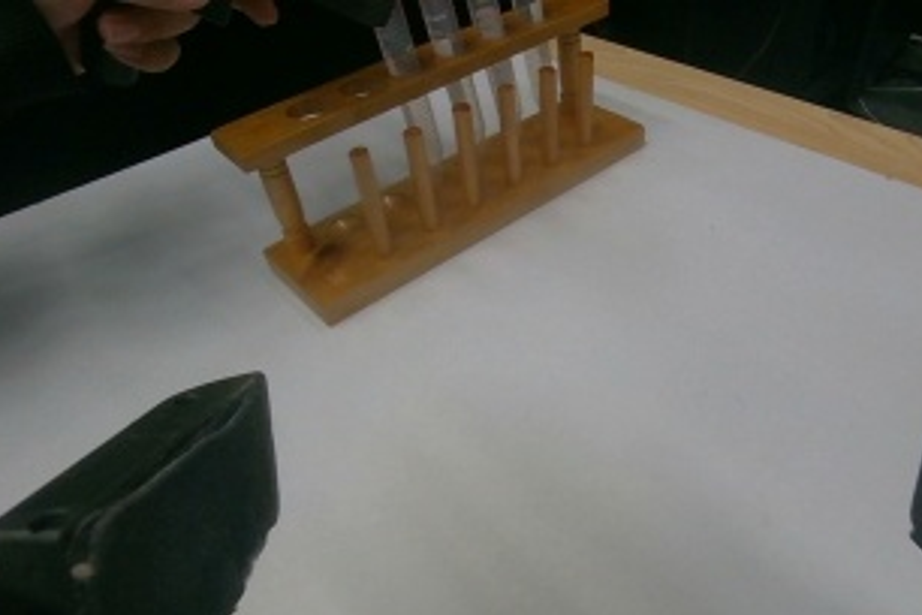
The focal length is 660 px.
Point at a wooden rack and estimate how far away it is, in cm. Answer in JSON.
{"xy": [348, 257], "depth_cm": 34.6}
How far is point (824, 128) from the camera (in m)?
0.47
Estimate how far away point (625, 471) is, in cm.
26.1
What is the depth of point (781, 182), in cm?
39.1
